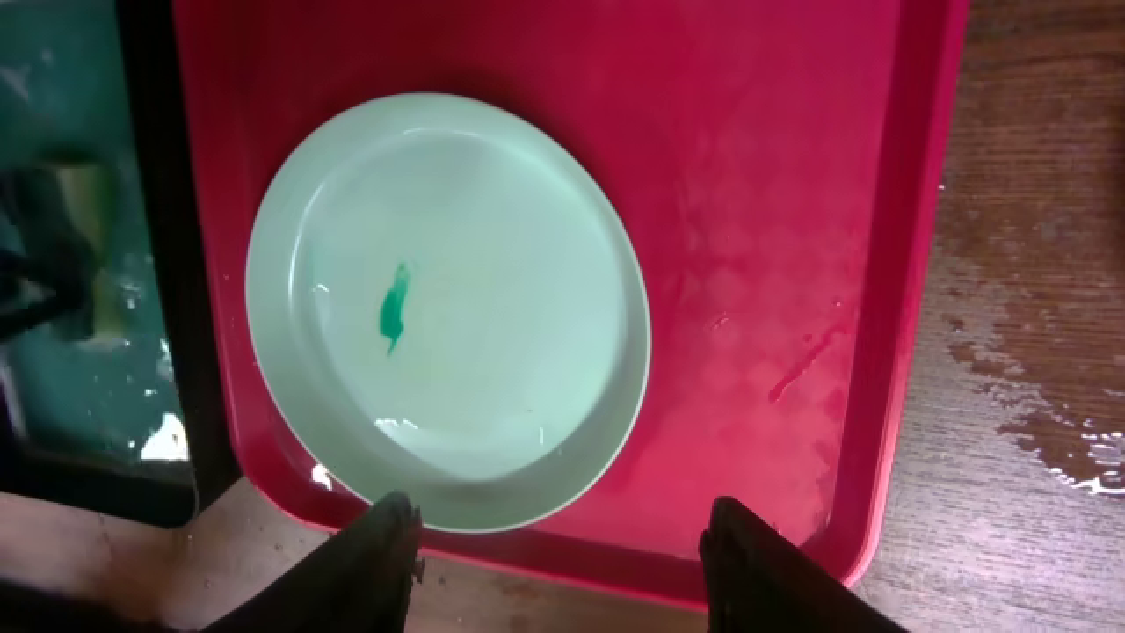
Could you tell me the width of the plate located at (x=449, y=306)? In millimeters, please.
Best guess: 192 mm.
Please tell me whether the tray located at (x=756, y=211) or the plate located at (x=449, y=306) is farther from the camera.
The plate is farther.
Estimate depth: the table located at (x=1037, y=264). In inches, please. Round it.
Depth: 8 in.
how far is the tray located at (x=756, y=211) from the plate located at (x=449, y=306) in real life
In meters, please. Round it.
Best guess: 0.14 m.
